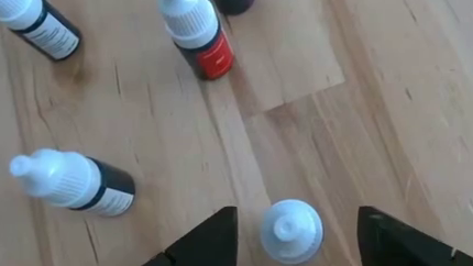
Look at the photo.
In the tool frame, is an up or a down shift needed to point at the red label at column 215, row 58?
Up
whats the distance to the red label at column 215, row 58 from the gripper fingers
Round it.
Approximately 7 cm
